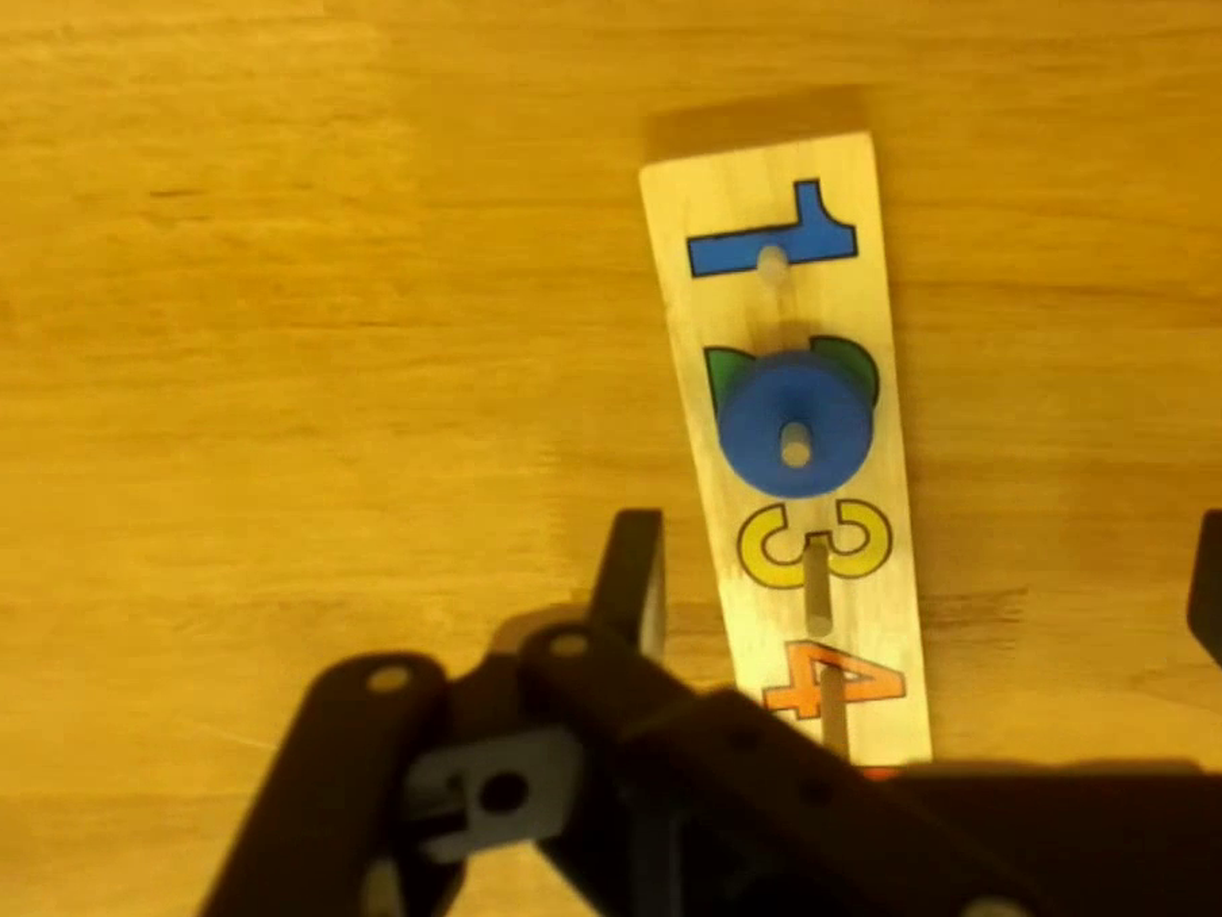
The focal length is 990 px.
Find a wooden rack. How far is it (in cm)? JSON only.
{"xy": [844, 296], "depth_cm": 24.0}
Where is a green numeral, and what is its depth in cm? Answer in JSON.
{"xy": [726, 372], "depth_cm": 24.9}
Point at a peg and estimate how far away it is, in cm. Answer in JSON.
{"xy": [796, 448], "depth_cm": 23.8}
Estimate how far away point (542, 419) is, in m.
0.262
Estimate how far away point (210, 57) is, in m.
0.225
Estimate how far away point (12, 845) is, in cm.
33.1
